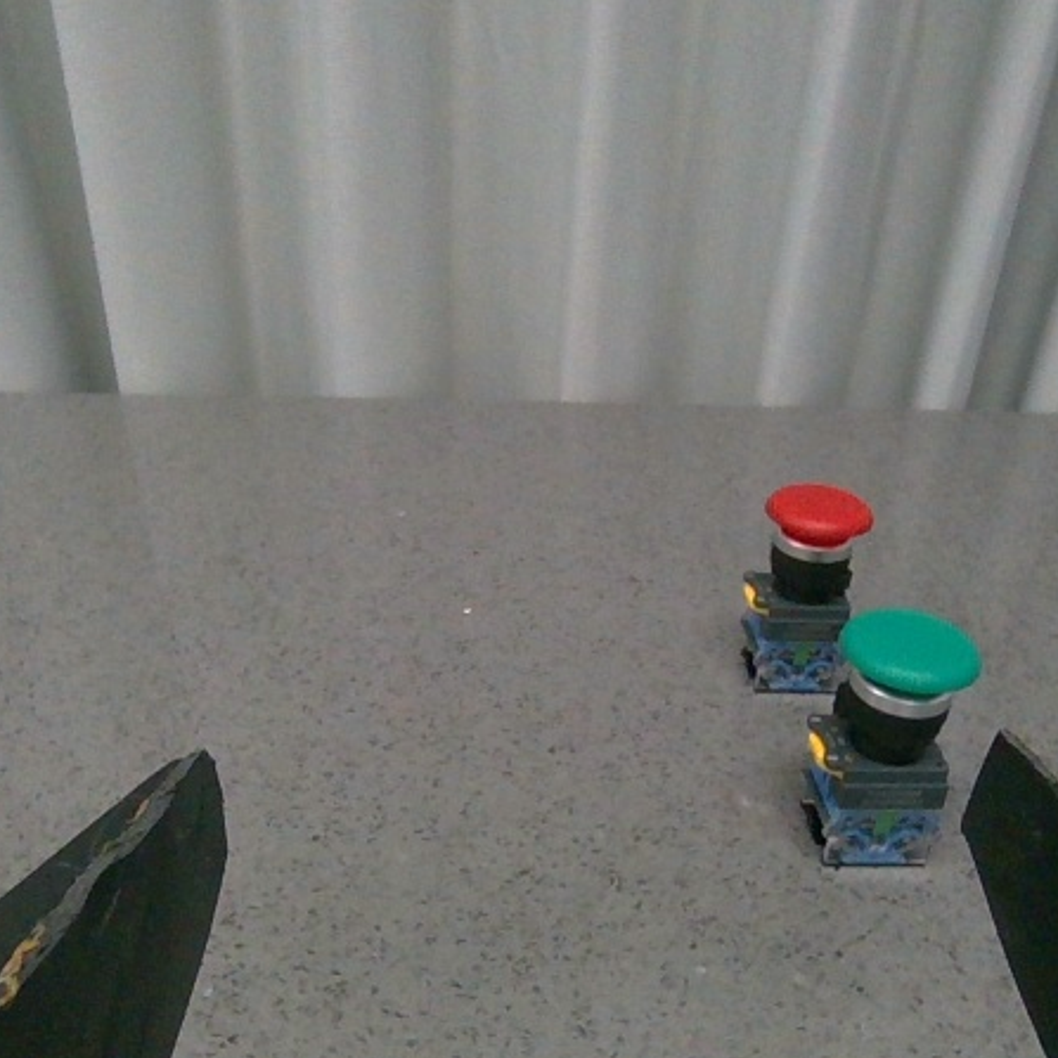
Input: Because of the red button at (x=815, y=514), which side of the frame is the risky lane, right or left?
A: left
B: right
Output: B
Input: If a hook dragged the green button at (x=910, y=652) horizontally until it lined up with the picture's centre, would it move right or left?
A: right
B: left
Output: B
